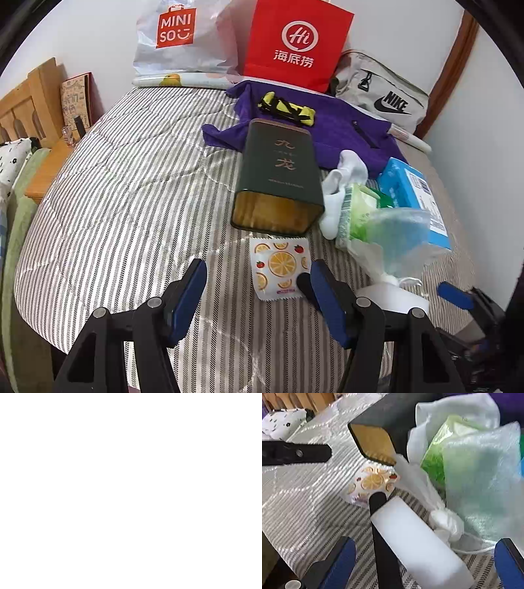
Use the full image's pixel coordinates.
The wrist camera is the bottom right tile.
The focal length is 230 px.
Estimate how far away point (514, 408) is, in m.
0.267
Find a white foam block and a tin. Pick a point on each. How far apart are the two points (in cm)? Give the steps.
White foam block: pixel (424, 551), depth ≈ 14.1 cm
Tin: pixel (398, 418), depth ≈ 25.2 cm
Gap across the image ≈ 12.0 cm
Depth gap = 25.2 - 14.1 = 11.1 cm
Total distance = sqrt(gap across the image^2 + depth gap^2) = sqrt(12.0^2 + 11.1^2) = 16.3 cm
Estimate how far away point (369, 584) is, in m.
0.184
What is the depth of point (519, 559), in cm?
9.0
